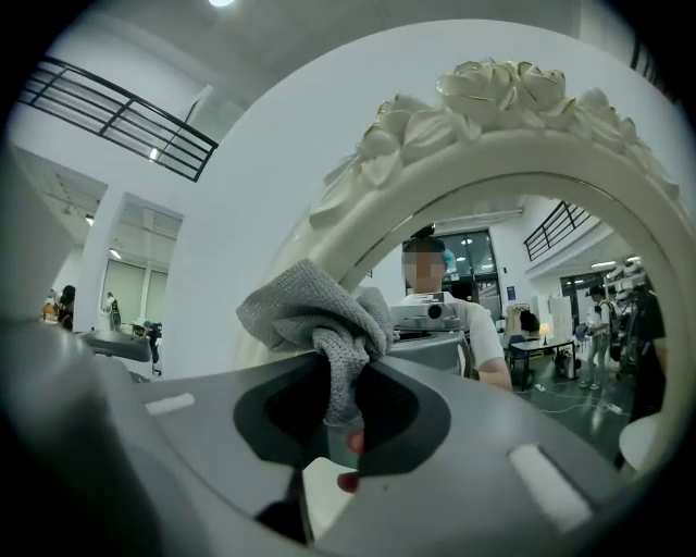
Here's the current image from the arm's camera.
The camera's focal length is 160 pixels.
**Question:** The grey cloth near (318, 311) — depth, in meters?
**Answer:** ~0.098 m

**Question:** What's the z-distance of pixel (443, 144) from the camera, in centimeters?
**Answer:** ~7.2 cm

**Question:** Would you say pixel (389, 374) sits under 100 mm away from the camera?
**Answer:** Yes

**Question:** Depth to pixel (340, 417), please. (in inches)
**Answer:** ~3.3 in

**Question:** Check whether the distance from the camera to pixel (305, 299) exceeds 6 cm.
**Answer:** Yes

